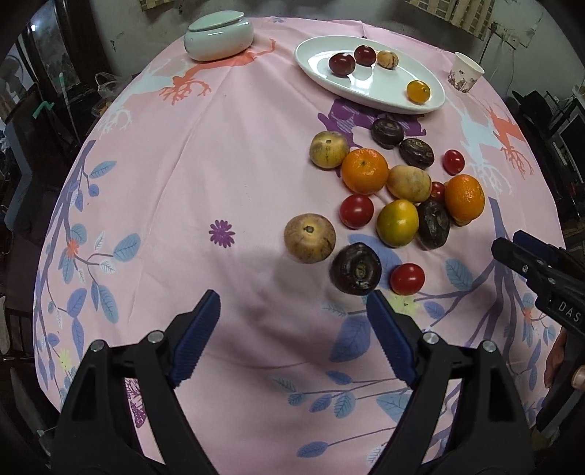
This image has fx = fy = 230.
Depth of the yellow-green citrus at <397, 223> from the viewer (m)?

That's 0.173 m.

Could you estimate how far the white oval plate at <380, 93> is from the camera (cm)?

27.7 cm, roughly.

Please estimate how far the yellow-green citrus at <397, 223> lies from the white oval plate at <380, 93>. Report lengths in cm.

Approximately 23.4 cm.

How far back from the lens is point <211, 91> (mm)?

Around 269 mm.

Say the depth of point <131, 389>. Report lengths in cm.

Roughly 13.4 cm from the viewpoint.

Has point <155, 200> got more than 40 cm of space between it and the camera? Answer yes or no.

no

